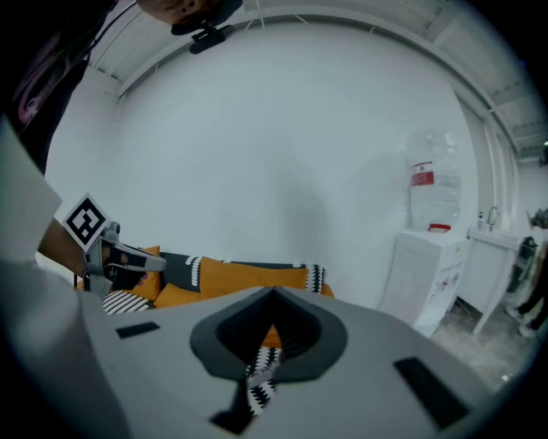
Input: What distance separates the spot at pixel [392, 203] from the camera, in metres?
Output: ~0.561 metres
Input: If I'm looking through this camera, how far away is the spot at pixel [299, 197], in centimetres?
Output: ~63.8 centimetres
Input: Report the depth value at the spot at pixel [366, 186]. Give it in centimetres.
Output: ~57.7 centimetres
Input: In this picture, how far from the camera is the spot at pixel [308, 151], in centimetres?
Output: ~59.9 centimetres
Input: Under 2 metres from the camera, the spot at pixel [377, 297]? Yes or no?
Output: Yes
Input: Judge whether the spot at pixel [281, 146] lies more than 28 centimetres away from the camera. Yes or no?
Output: Yes
